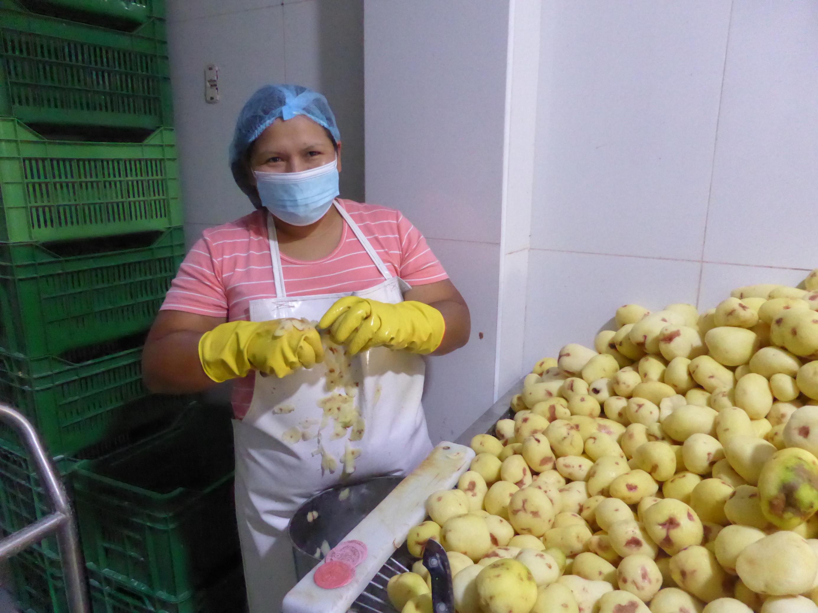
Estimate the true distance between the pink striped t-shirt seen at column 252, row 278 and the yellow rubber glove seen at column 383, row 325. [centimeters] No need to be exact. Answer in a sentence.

The Euclidean distance from the pink striped t-shirt seen at column 252, row 278 to the yellow rubber glove seen at column 383, row 325 measures 29 cm.

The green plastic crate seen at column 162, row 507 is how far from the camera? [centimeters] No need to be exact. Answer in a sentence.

Relative to the camera, the green plastic crate seen at column 162, row 507 sits at a depth of 160 cm.

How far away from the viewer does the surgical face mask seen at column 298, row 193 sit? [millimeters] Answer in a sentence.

The surgical face mask seen at column 298, row 193 sits 1331 mm from the camera.

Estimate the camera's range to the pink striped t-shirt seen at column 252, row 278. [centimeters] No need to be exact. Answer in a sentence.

In camera coordinates, the pink striped t-shirt seen at column 252, row 278 has a depth of 134 cm.

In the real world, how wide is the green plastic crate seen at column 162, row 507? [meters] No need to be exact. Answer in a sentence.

Measured across, the green plastic crate seen at column 162, row 507 comes to 0.41 m.

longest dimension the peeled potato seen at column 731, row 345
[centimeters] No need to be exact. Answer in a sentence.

The longest side of the peeled potato seen at column 731, row 345 is approximately 9 cm.

